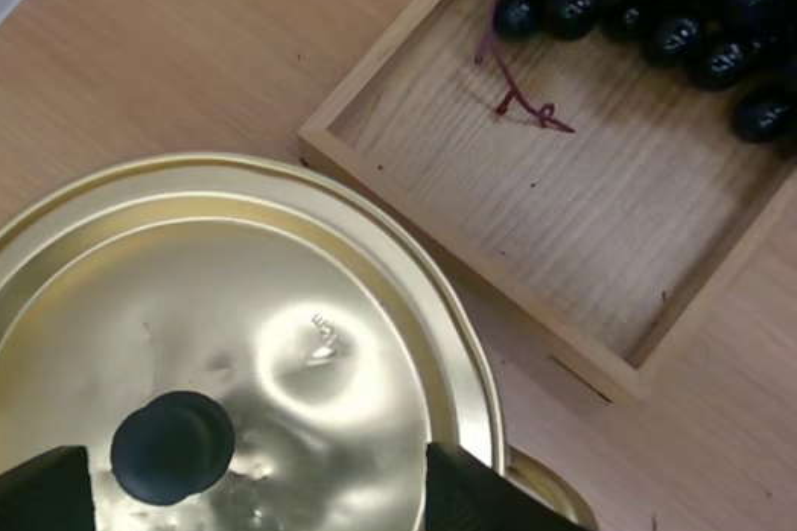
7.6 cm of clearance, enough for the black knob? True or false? True
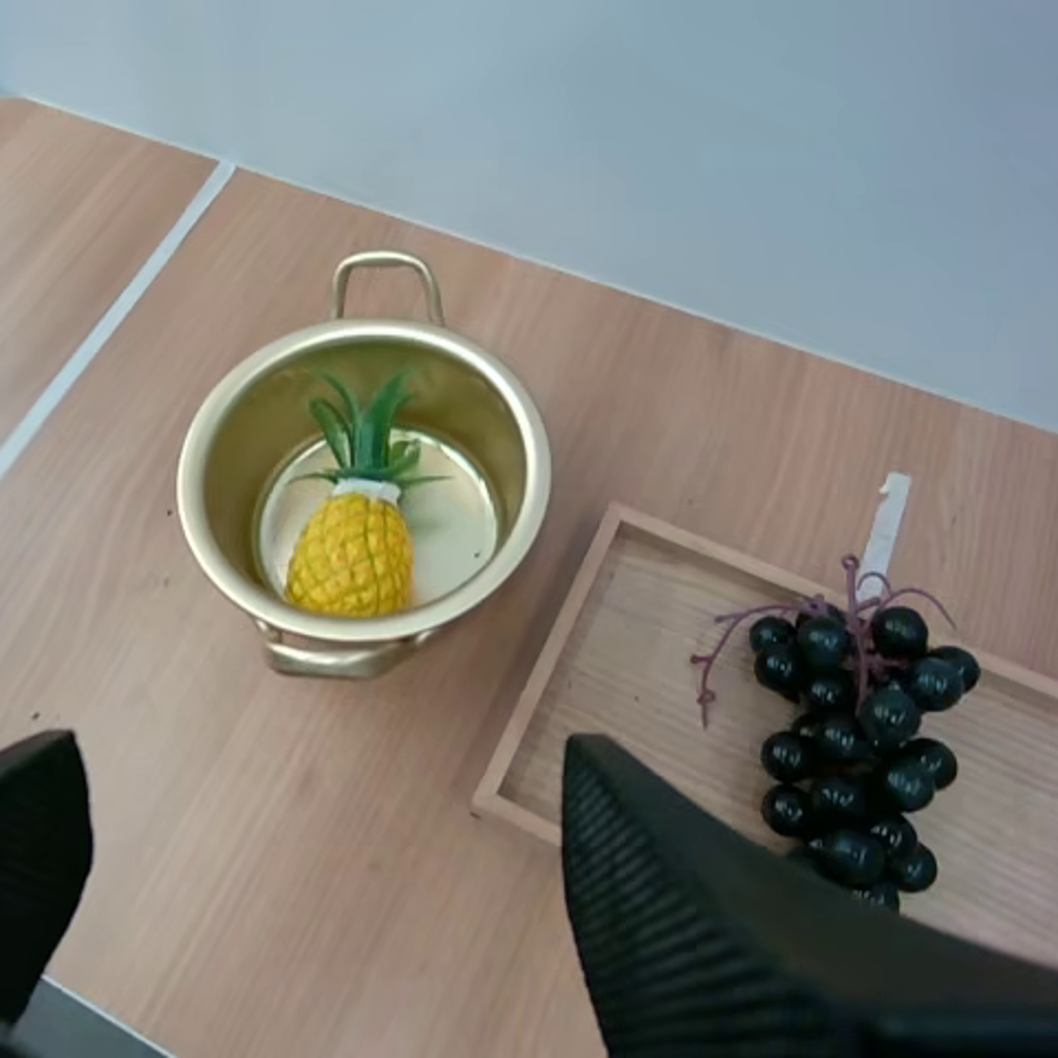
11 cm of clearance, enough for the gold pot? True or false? False
